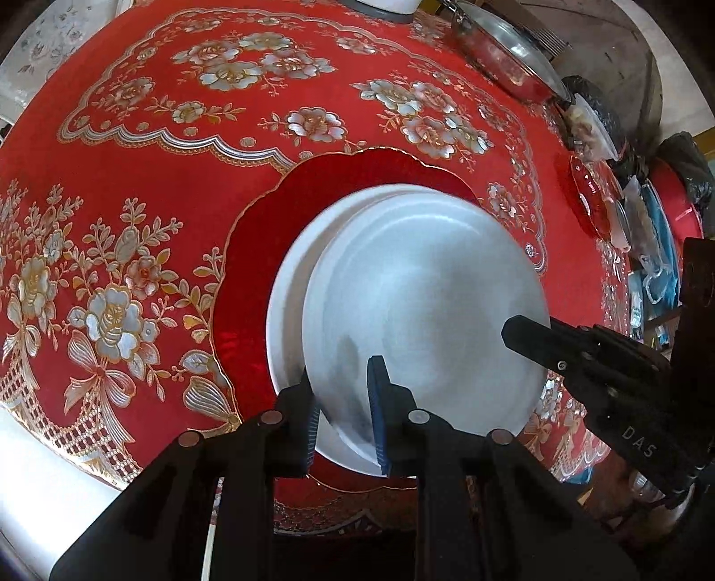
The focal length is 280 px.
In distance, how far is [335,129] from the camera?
20.3cm

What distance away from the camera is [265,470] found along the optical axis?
58mm

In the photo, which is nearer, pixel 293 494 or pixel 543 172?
pixel 293 494

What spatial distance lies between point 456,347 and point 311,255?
0.097 metres

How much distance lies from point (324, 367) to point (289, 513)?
0.146 m

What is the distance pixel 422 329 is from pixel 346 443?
75mm

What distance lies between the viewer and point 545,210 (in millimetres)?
279

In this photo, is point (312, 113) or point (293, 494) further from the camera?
point (312, 113)

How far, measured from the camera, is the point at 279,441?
72mm

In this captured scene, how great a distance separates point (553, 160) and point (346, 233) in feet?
1.501

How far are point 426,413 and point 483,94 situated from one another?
1.418ft

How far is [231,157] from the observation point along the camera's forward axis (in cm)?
17.5

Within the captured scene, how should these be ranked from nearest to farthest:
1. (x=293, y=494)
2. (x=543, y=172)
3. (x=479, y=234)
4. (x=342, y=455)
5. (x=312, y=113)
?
(x=342, y=455)
(x=479, y=234)
(x=293, y=494)
(x=312, y=113)
(x=543, y=172)

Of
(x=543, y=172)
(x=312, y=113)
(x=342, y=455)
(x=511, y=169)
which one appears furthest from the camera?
(x=543, y=172)

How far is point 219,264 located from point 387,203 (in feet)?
0.369

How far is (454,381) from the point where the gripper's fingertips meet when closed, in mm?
67

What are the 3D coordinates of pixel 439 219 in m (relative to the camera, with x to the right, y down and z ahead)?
(0.047, -0.037, 0.127)

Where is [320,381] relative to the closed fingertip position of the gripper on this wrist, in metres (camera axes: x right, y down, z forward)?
(-0.008, -0.003, -0.035)

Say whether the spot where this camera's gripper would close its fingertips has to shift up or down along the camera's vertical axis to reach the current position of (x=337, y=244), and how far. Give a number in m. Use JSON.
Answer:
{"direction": "up", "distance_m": 0.054}

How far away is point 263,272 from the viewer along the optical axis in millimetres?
127

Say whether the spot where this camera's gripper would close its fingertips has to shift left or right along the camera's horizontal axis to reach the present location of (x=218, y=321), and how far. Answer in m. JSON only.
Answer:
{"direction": "left", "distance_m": 0.058}

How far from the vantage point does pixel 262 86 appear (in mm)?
190

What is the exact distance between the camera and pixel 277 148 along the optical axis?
0.186 meters

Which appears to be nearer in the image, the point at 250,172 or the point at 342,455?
the point at 342,455

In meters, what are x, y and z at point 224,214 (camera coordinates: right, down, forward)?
(-0.081, -0.053, 0.169)

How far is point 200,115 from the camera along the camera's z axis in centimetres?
17.1

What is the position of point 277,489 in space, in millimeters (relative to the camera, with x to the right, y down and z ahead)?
(-46, 135, 151)
